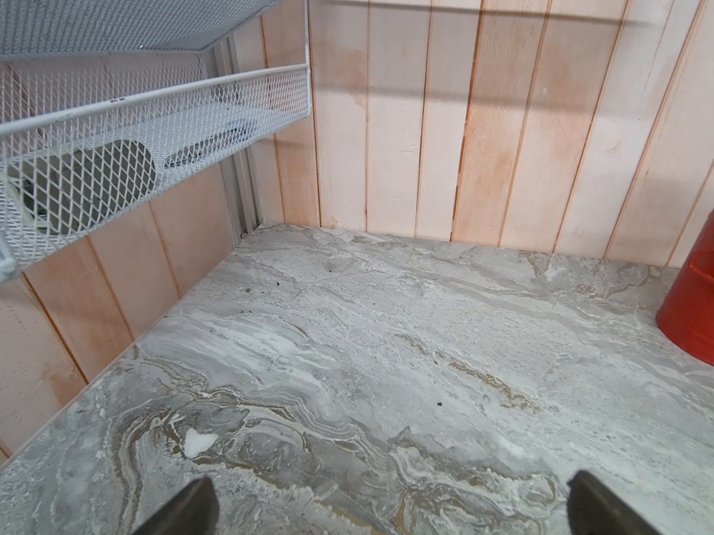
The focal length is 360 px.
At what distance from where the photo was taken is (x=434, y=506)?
0.19 metres

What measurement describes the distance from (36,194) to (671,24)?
1.626ft

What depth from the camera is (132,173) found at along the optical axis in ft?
0.69

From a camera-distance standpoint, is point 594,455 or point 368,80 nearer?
point 594,455

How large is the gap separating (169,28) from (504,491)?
388 mm

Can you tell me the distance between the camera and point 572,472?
0.669ft

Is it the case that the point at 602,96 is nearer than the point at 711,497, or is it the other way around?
the point at 711,497

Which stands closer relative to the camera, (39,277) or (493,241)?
(39,277)

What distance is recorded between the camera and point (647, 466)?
0.668 ft

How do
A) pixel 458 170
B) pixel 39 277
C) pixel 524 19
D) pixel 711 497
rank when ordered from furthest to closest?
pixel 458 170
pixel 524 19
pixel 39 277
pixel 711 497

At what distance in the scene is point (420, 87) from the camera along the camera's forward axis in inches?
15.62

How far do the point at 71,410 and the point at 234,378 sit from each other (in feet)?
0.34

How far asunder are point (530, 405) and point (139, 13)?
36.8cm

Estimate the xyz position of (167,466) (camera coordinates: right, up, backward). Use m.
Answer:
(-0.112, -0.112, -0.222)

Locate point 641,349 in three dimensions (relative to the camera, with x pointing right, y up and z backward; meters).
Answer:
(0.246, -0.066, -0.284)

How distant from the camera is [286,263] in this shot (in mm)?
411

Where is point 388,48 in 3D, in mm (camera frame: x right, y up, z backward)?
(36, 216, -390)

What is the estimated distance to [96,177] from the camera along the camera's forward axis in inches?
7.44

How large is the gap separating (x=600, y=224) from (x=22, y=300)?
55.6 cm

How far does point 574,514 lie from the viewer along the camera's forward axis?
0.271 feet

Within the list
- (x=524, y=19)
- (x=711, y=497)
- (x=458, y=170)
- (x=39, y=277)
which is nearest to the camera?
(x=711, y=497)

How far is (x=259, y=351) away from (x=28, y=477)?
0.474 ft

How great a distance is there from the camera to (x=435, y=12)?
0.37 metres
